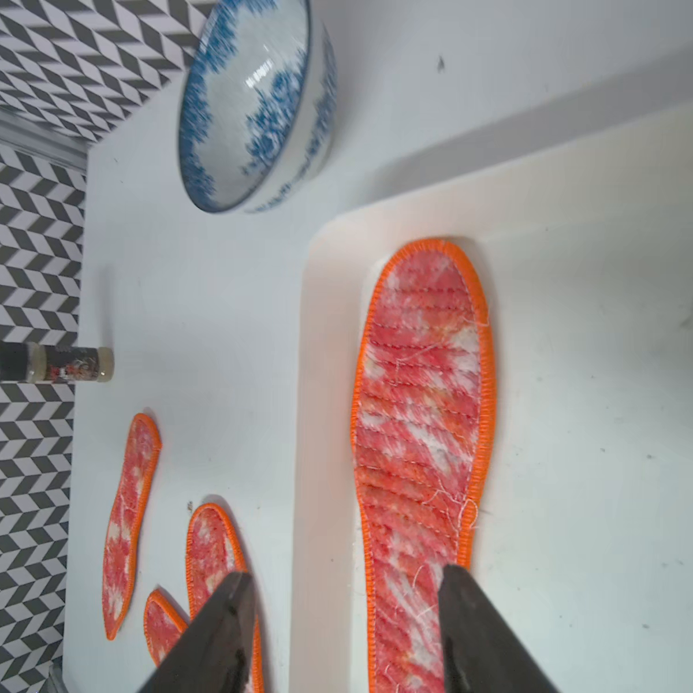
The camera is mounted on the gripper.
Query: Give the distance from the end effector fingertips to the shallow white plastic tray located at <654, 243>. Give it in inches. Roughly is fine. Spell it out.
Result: Six inches.
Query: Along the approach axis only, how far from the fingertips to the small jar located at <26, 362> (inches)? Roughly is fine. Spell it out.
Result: Eleven inches.
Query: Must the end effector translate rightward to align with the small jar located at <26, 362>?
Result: No.
